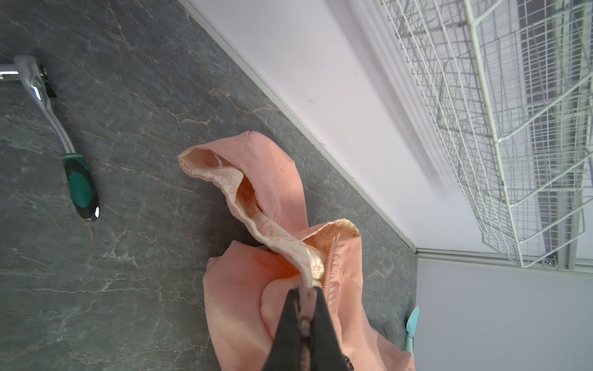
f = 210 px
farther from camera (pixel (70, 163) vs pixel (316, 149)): Pixel (316, 149).
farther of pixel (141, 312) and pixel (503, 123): Pixel (503, 123).
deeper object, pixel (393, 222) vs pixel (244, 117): Pixel (393, 222).
